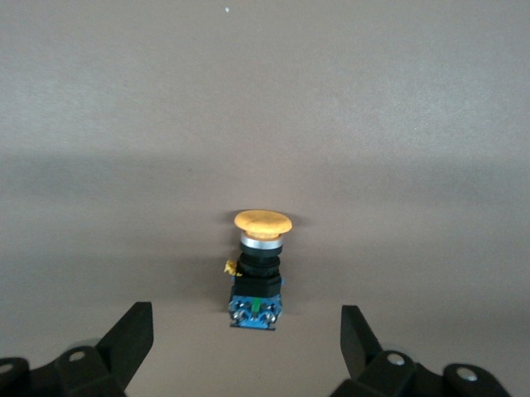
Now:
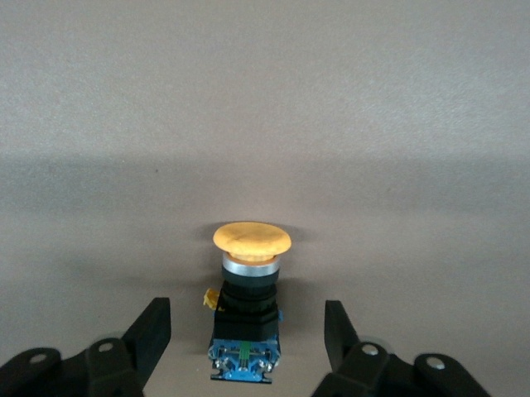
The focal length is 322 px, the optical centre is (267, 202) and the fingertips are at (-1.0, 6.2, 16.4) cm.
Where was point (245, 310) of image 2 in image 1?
[257, 274]
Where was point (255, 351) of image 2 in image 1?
[263, 306]
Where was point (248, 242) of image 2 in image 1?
[261, 224]
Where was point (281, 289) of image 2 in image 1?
[283, 261]
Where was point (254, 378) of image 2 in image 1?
[262, 326]
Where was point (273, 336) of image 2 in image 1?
[277, 294]
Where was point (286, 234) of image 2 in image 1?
[289, 219]
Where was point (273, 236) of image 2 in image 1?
[279, 220]
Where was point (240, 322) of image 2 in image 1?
[253, 284]
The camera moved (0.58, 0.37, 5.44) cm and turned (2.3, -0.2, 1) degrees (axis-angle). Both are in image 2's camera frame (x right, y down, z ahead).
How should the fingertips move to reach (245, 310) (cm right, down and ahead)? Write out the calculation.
Same point in image 1: (257, 274)
Lens distortion: small
With the camera's turn undone = (257, 274) rotated by (-2.3, 0.2, -1) degrees = (259, 288)
Disparity in y = 288 − 310 = -22 px
Pixels from centre = 288 − 202 = 86 px
Depth = (focal length × move down − pixels from centre × move ahead) / disparity = (322 × 0.37 − 86 × 5.44) / (-22) = (119.14 − 467.84) / (-22) = -348.7 / (-22) = 15.8 cm
Right of the camera = (x − centre x) × depth / focal length = (245 − 267) × 15.8 / 322 = -1.1 cm
Down from the camera = (y − centre y) × depth / focal length = (310 − 202) × 15.8 / 322 = 5.3 cm
Offset = (right, down, depth) − fingertips = (-1.1, 5.3, 15.8) − (-1.0, 6.2, 16.4) = (-0.1, -0.9, -0.6) cm
Between the fingers? yes
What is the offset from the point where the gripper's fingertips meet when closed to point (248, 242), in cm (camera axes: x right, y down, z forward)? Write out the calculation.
Same point in image 1: (261, 224)
Lens distortion: small, but the parallax is too slight for a reliable depth
Depth ≈ 15.1 cm
Right of the camera = (x − centre x) × depth / focal length = (248 − 267) × 15.1 / 322 = -0.9 cm
Down from the camera = (y − centre y) × depth / focal length = (242 − 202) × 15.1 / 322 = 1.9 cm
Offset = (right, down, depth) − fingertips = (-0.9, 1.9, 15.1) − (-1.0, 6.2, 16.4) = (0.1, -4.3, -1.3) cm
Between the fingers? no
